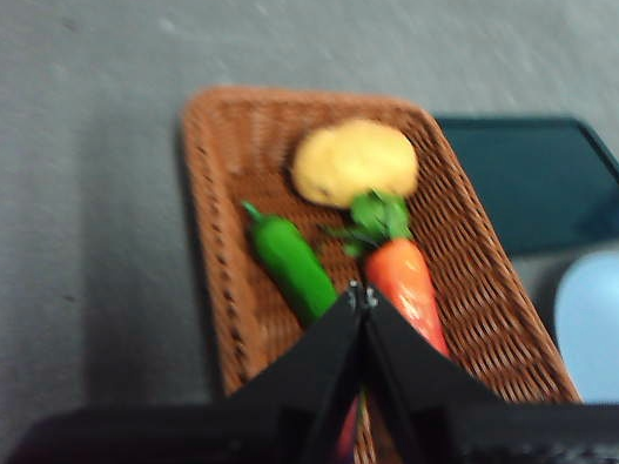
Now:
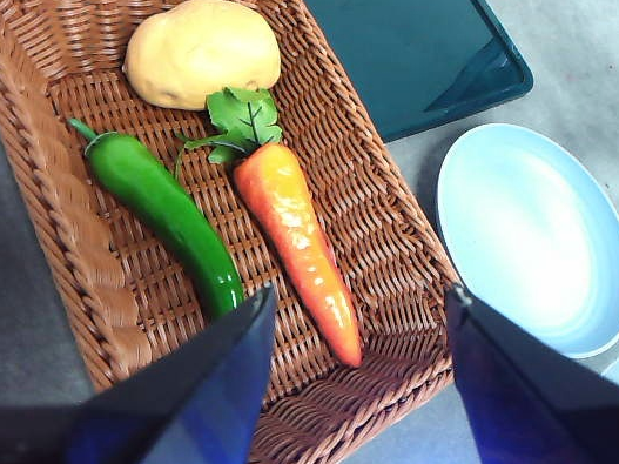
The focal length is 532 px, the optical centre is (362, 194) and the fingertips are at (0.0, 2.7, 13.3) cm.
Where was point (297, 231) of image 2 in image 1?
[418, 322]
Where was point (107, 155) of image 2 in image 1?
[267, 233]
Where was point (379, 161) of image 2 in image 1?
[500, 268]
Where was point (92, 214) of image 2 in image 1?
[246, 280]
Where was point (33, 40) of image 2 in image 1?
[229, 142]
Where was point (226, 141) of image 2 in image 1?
[362, 235]
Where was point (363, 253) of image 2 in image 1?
[477, 356]
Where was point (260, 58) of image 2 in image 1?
[400, 169]
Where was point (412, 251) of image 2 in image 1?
[529, 361]
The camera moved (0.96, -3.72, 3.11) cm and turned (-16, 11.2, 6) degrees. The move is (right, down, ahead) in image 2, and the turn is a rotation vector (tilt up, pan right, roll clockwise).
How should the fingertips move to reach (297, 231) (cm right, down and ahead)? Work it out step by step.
Same point in image 1: (418, 322)
Lens distortion: small
Corrected for the turn = (418, 322) rotated by (16, -11.2, -6) degrees = (318, 170)
Parallax in y = 170 - 231 = -61 px
Pixels from centre = 170 - 194 = -24 px
Depth = (focal length × move down - pixels from centre × move ahead) / parallax = (532 × (-3.72) - (-24) × 3.11) / (-61) = (-1979.04 - (-74.64)) / (-61) = -1904.4 / (-61) = 31.2 cm
Right of the camera = (x - centre x) × depth / focal length = (297 - 362) × 31.2 / 532 = -3.8 cm
Down from the camera = (y - centre y) × depth / focal length = (231 - 194) × 31.2 / 532 = 2.2 cm
Offset = (right, down, depth) - fingertips = (-3.8, 2.2, 31.2) - (0.0, 2.7, 13.3) = (-3.8, -0.5, 17.9) cm
Between the fingers? no
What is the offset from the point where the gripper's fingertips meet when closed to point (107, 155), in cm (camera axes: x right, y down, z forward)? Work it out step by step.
Same point in image 1: (267, 233)
Lens distortion: small
Corrected for the turn = (267, 233) rotated by (16, -11.2, -6) degrees = (148, 97)
Parallax in y = 97 - 155 = -58 px
Pixels from centre = 97 - 194 = -97 px
Depth = (focal length × move down - pixels from centre × move ahead) / parallax = (532 × (-3.72) - (-97) × 3.11) / (-58) = (-1979.04 - (-301.67)) / (-58) = -1677.37 / (-58) = 28.9 cm
Right of the camera = (x - centre x) × depth / focal length = (107 - 362) × 28.9 / 532 = -13.9 cm
Down from the camera = (y - centre y) × depth / focal length = (155 - 194) × 28.9 / 532 = -2.1 cm
Offset = (right, down, depth) - fingertips = (-13.9, -2.1, 28.9) - (0.0, 2.7, 13.3) = (-13.9, -4.8, 15.6) cm
Between the fingers? no
